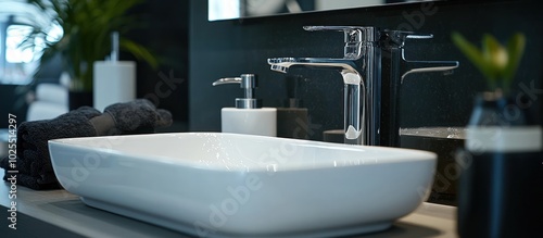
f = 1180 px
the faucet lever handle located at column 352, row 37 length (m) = 0.11
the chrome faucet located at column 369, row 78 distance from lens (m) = 1.66
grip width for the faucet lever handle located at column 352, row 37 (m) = 0.05
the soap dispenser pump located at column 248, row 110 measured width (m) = 0.07
